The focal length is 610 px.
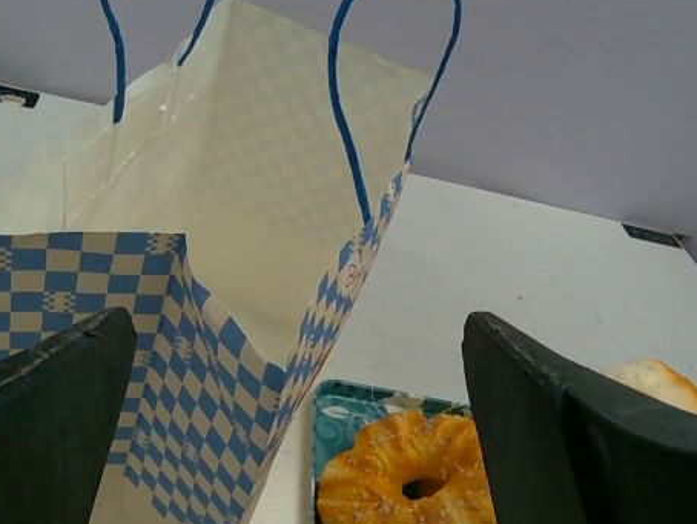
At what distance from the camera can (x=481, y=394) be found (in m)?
0.135

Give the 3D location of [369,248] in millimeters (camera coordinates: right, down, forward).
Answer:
(10, -7, 287)

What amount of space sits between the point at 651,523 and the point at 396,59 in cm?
73.1

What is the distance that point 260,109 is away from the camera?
0.446 m

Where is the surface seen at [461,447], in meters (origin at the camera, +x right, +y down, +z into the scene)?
(0.083, 0.137, 0.449)

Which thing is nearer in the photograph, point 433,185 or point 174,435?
point 174,435

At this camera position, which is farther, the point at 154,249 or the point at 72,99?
the point at 72,99

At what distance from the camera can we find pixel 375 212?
0.915ft

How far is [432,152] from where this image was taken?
2.795 ft

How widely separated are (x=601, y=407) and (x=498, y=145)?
2.653ft

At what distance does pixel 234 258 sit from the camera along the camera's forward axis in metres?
0.542

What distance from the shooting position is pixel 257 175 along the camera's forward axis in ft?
1.584

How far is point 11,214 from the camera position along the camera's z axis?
0.223 meters

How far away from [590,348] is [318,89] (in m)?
0.485

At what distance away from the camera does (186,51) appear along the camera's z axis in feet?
1.104

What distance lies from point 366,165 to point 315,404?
0.708 ft

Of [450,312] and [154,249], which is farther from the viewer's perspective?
[450,312]
